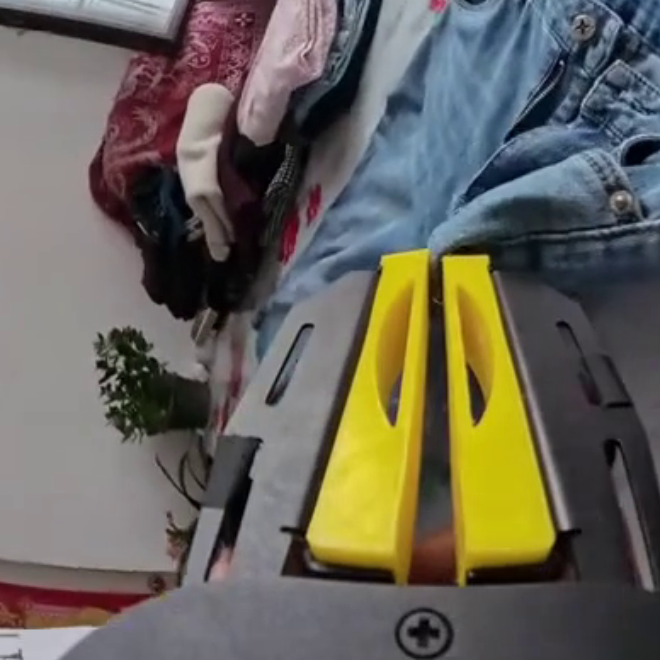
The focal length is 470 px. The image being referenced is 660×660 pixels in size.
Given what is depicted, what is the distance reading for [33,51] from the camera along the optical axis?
5.801 ft

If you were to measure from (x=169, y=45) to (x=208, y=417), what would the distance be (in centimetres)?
150.1

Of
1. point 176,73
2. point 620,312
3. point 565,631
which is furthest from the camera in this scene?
point 176,73

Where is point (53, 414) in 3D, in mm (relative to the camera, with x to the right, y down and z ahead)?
(-1162, 373, 1851)

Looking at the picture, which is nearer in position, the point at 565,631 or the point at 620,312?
the point at 565,631

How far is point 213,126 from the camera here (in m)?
1.015

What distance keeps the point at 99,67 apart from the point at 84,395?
1466 millimetres

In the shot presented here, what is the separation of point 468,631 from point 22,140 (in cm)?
236.3

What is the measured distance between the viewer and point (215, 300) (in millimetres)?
1390

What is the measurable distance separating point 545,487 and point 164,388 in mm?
1709

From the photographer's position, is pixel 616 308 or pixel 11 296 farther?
pixel 11 296

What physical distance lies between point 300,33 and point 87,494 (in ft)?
6.444

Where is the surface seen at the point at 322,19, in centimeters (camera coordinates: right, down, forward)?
(-2.6, -48.6, 65.7)

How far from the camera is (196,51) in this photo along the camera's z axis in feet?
5.730

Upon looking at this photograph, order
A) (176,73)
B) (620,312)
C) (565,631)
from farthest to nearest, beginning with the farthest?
(176,73), (620,312), (565,631)

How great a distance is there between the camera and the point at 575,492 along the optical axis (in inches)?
2.49

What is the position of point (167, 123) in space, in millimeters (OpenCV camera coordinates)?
(-654, -776, 1703)

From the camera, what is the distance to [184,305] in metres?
1.339

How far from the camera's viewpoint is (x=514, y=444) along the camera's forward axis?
0.072 meters

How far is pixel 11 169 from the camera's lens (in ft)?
5.775

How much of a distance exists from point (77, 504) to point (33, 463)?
24.9cm

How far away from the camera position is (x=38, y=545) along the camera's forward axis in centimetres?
178.4

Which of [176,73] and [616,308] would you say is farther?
[176,73]
